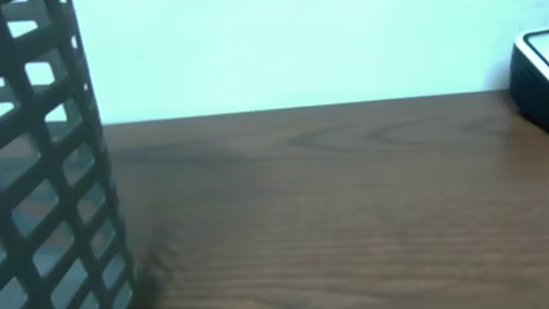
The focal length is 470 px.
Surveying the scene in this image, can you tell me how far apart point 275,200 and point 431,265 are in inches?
6.32

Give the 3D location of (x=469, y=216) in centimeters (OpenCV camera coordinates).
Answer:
(16.4, 5.2, 37.0)

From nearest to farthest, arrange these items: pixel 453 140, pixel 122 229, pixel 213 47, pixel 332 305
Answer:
pixel 122 229 < pixel 332 305 < pixel 453 140 < pixel 213 47

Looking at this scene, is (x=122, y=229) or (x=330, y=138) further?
(x=330, y=138)

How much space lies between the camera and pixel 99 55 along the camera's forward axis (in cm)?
60.5

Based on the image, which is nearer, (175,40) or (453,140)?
(453,140)

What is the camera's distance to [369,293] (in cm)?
31.7

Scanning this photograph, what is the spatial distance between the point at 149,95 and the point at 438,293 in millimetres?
450

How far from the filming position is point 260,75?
597mm

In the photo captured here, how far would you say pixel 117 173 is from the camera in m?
0.529

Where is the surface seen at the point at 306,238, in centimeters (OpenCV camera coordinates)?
(2.7, 6.9, 38.2)

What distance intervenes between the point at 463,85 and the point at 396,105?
0.094 m

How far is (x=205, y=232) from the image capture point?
0.411 meters

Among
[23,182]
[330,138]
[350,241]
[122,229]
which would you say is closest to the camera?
[23,182]

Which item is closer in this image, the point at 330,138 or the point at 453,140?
the point at 453,140

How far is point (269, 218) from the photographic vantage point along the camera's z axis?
41.5 centimetres

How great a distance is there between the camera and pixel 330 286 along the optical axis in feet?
1.084

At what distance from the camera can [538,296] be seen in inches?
11.23

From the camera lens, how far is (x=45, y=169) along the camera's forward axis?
8.41 inches

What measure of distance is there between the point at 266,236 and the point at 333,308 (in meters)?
0.100

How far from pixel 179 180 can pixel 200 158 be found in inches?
1.83

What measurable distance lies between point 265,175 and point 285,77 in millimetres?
167

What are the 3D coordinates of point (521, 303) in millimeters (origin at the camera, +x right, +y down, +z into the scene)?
(164, 100, 284)
